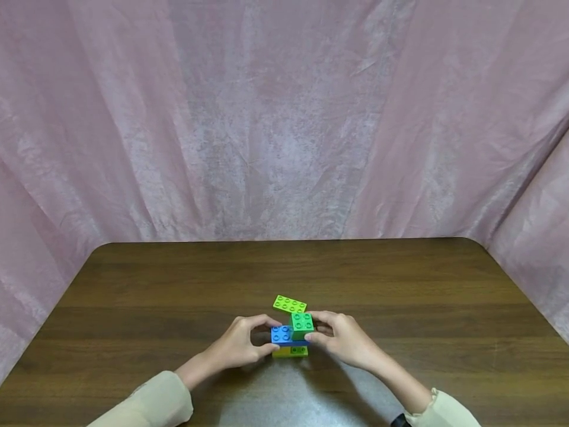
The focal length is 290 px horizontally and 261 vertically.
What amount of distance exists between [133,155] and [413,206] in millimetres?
634

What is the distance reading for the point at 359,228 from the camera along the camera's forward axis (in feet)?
2.47

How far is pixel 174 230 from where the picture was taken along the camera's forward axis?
2.399ft

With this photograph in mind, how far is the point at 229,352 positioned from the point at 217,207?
35.4 centimetres

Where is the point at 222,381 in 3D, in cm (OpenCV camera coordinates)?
(-10.5, 31.5, 48.1)

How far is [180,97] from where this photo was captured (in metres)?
0.48

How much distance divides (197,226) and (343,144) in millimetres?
414

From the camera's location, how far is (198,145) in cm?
54.1

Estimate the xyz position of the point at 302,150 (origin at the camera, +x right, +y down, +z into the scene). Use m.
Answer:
(0.034, -0.137, 0.561)

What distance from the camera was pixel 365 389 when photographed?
0.48 meters

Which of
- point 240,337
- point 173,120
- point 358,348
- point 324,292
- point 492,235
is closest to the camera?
point 358,348

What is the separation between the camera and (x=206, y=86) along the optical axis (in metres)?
0.47

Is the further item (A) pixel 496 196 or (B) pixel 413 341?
(A) pixel 496 196

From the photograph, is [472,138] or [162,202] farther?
[162,202]

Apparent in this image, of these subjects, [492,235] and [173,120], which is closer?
[173,120]

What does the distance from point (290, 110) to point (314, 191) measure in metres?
0.21

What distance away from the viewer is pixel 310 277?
670 mm

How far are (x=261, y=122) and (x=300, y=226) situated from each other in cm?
31.5

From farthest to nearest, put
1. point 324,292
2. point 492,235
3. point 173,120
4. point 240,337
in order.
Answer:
point 492,235
point 324,292
point 173,120
point 240,337

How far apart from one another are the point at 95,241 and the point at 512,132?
0.94 metres

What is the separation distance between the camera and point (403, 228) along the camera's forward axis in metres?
0.75

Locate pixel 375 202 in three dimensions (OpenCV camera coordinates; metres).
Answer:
(0.211, -0.030, 0.680)

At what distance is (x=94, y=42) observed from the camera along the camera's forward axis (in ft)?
1.36
